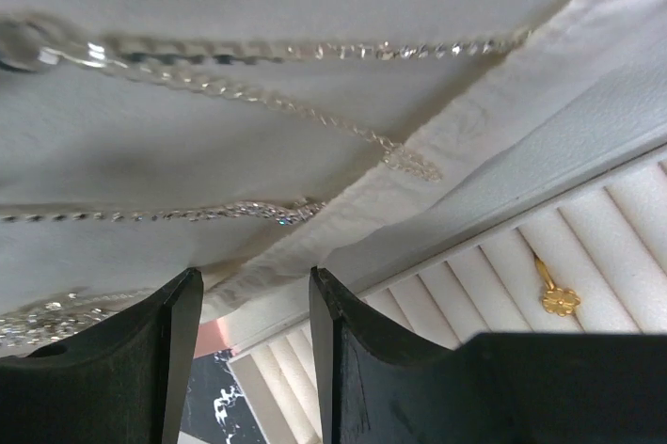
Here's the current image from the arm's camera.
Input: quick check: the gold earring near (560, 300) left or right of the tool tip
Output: The answer is right.
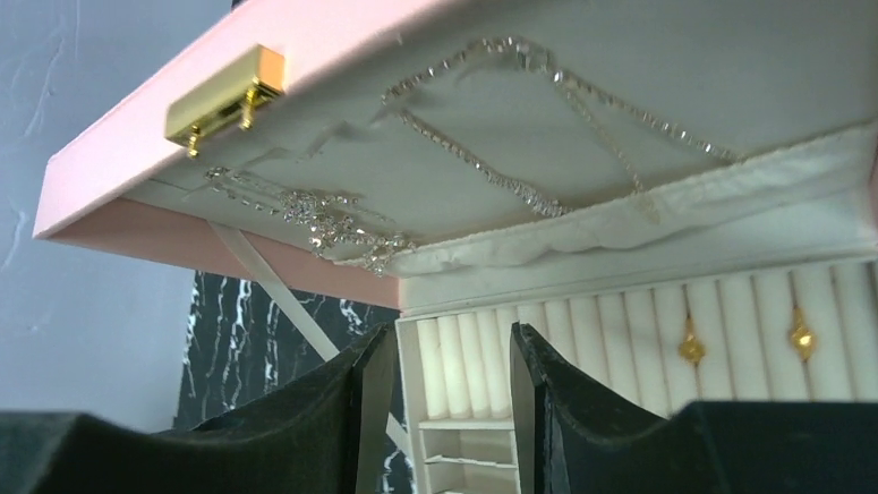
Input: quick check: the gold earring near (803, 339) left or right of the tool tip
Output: The answer is right.
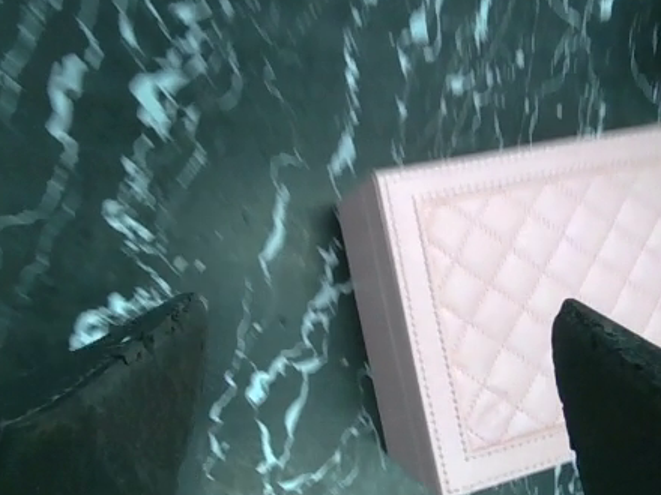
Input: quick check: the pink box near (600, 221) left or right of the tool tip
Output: The answer is right.
